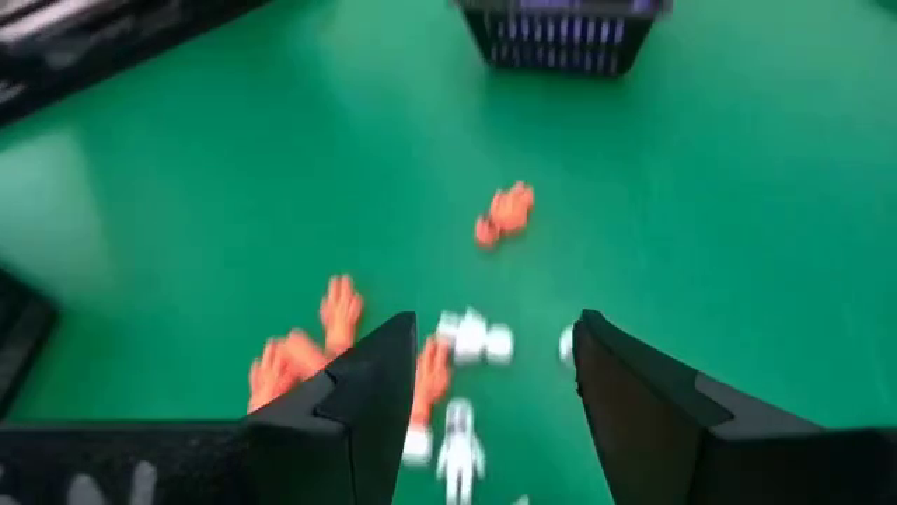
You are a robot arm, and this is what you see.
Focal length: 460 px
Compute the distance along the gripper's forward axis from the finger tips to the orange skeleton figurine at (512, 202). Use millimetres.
For the fingertips to be even with the orange skeleton figurine at (512, 202), the arm must advance 132 millimetres.

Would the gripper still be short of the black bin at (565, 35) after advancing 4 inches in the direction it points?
yes

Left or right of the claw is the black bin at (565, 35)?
In the photo, the black bin at (565, 35) is found to the right of the gripper.

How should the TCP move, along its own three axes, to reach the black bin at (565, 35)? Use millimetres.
In the end effector's frame, the offset from the fingertips to the black bin at (565, 35) is 51 millimetres right, 80 millimetres up and 175 millimetres forward.

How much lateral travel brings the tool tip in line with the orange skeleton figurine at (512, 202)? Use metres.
Measured sideways from the fingers, the position of the orange skeleton figurine at (512, 202) is 0.020 metres right.

